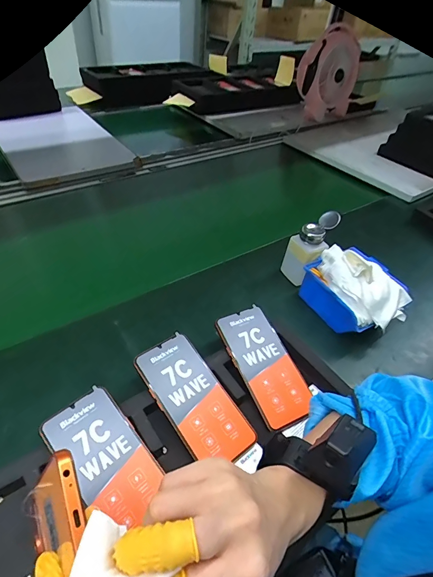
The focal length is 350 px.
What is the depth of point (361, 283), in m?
0.510
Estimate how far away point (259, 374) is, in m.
0.457
